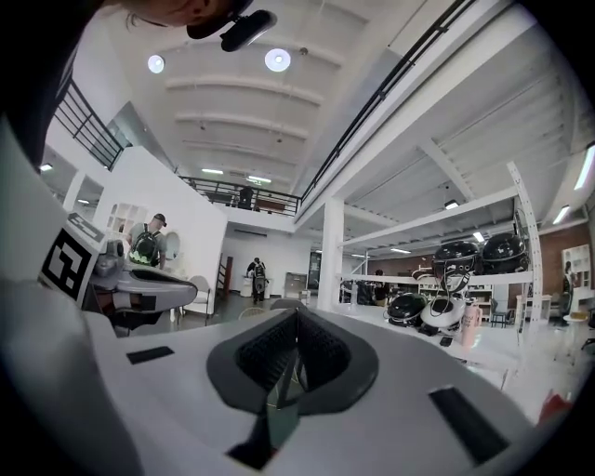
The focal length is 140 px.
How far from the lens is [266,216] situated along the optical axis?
4.29 meters

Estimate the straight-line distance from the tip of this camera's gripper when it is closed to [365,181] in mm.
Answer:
1938

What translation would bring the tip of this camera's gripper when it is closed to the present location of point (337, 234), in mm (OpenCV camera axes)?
(596, -98, 1958)

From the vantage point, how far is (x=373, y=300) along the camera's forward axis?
5.771ft

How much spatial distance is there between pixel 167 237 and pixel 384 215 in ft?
15.25

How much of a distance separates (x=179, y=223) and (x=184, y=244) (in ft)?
1.42

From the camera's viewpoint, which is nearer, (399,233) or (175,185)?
(399,233)

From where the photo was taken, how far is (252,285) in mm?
4470

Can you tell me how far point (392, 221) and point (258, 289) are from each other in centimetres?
433.7

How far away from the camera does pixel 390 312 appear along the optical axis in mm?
1002

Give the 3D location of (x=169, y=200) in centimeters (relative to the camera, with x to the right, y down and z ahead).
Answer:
(-258.2, -74.9, 216.9)

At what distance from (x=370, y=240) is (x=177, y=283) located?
1593 millimetres

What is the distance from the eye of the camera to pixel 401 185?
6.230 ft

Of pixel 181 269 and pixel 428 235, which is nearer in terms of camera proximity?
pixel 428 235

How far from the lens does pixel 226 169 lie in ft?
20.32

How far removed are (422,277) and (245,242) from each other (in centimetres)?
504.4

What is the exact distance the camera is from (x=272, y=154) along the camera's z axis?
544.5 cm

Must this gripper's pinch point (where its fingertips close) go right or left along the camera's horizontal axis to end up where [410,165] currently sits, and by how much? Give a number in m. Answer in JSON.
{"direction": "right", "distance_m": 1.501}

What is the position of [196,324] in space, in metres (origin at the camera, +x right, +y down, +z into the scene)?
(-1.686, 1.442, 1.790)

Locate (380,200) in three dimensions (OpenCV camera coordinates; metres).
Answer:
(1.584, -0.724, 2.442)

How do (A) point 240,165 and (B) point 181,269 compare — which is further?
(A) point 240,165

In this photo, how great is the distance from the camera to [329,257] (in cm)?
197.2

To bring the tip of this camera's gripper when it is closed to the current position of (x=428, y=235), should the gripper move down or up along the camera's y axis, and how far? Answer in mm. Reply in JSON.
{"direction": "up", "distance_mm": 73}

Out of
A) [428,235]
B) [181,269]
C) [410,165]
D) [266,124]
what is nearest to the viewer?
[428,235]

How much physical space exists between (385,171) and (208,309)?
3783mm

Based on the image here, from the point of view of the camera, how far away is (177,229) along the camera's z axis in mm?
2205

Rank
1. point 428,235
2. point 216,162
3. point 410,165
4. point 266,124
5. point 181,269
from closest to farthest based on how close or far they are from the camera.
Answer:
point 428,235
point 410,165
point 181,269
point 266,124
point 216,162
